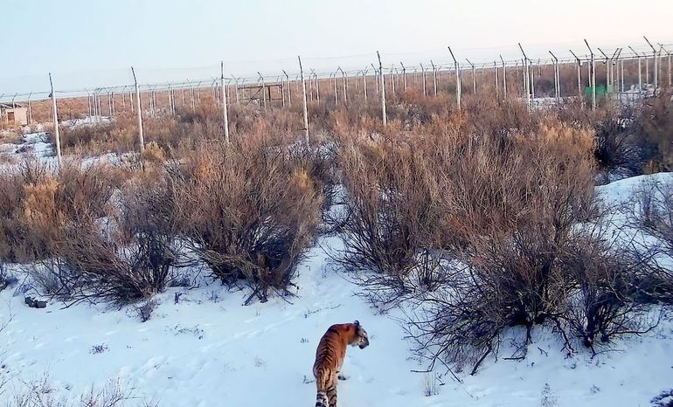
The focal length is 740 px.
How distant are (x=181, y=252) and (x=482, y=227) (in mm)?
4619

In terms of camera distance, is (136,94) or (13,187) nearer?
(13,187)

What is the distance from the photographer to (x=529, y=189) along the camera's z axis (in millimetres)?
8883

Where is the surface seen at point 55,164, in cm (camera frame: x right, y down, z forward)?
(-602, -83, 1586)

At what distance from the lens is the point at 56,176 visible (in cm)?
1385

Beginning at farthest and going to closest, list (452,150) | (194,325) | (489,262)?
(452,150) → (194,325) → (489,262)

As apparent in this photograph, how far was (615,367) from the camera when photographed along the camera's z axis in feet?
22.1

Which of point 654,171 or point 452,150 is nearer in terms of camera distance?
point 452,150

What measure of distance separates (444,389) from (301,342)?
2.09 m

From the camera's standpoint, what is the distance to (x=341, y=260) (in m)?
10.3

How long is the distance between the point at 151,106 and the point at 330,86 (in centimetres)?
1657

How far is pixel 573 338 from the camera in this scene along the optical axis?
7176 millimetres

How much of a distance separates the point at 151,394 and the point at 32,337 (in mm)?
2918

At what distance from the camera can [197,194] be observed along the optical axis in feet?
34.6

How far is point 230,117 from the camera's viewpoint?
1130 inches

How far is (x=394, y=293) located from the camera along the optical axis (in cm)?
903

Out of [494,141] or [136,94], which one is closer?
[494,141]

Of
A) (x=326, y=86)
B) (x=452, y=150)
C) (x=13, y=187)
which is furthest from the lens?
(x=326, y=86)

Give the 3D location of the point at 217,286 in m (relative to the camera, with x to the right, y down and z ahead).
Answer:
(-1.70, 1.18, 10.55)

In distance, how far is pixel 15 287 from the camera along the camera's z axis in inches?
454

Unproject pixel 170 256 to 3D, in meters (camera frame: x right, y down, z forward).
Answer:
(-2.38, 0.76, 10.64)

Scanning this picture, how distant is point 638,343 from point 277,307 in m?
4.55

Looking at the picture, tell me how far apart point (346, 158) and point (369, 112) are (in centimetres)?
1526
